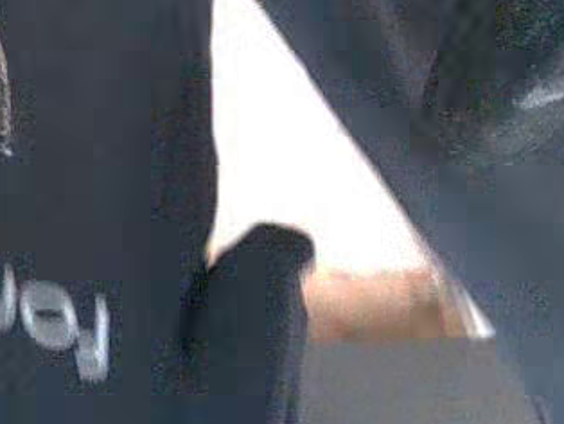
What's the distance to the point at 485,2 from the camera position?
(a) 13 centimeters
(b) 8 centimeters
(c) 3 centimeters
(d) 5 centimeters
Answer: (b)
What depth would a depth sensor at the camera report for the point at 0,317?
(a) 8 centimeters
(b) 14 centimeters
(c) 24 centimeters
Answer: (c)
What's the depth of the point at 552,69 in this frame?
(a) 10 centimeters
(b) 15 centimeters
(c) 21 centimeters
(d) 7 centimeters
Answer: (d)
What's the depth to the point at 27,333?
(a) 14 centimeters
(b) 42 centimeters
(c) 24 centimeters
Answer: (c)
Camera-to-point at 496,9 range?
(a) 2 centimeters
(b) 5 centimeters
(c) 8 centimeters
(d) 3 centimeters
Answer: (c)
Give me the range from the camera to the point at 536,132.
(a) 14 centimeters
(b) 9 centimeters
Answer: (b)
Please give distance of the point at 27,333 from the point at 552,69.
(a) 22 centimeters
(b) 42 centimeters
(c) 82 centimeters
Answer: (a)
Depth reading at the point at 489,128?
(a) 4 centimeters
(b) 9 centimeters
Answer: (b)
